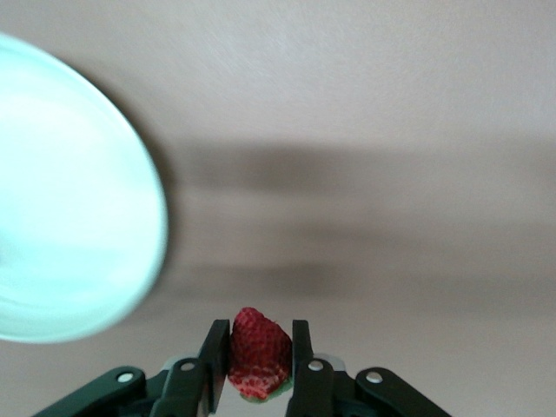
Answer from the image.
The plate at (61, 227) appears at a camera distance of 9.1 inches.
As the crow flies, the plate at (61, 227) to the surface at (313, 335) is 8.0 inches.
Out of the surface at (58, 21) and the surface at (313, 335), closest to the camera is the surface at (58, 21).
